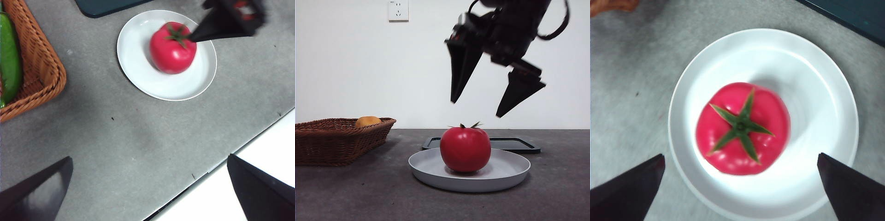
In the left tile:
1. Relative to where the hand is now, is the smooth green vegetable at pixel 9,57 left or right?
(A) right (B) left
B
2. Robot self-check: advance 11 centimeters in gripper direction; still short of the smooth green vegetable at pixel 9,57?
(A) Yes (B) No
A
